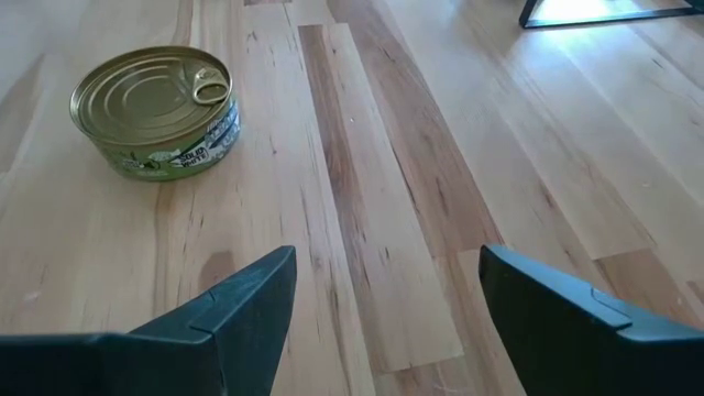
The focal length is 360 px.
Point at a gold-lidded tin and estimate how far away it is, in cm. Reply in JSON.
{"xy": [154, 110], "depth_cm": 19.6}
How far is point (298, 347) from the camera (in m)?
0.160
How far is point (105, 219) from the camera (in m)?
0.191
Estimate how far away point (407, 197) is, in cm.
21.0
